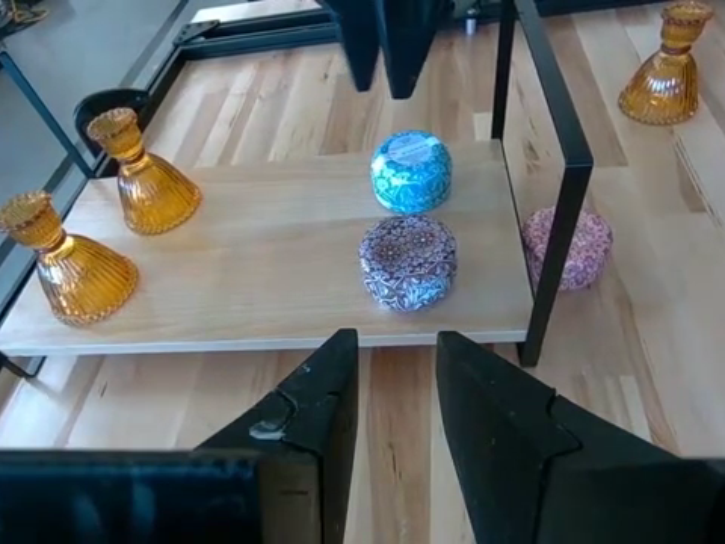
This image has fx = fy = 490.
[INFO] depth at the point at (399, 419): 13.0 inches
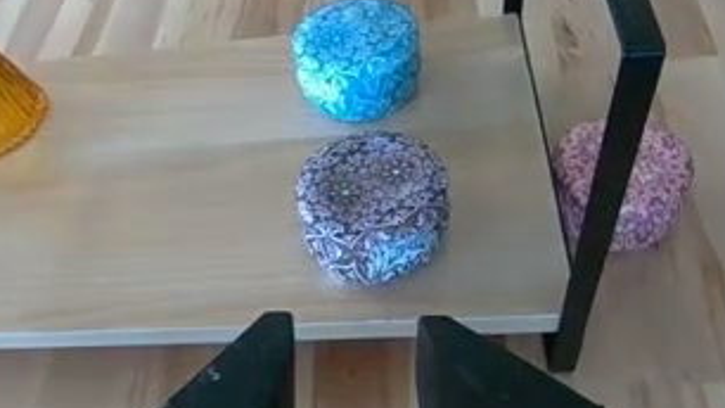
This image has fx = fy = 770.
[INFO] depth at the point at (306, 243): 13.7 inches
